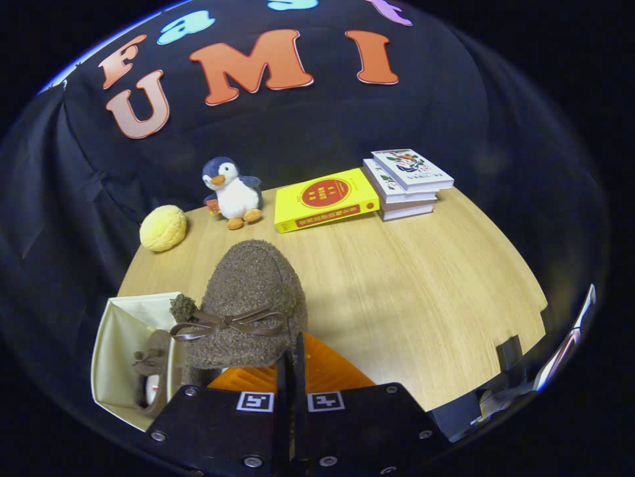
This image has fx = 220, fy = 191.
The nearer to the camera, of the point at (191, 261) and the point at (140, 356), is the point at (140, 356).
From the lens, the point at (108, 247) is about 68.0 cm away.
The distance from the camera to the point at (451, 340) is 28.5 cm.
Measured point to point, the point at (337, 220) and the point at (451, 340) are 40.6 cm apart.
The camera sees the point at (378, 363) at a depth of 28.6 cm.
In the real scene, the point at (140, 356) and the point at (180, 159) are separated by 78.6 cm, point to point.
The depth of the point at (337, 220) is 54.3 cm.
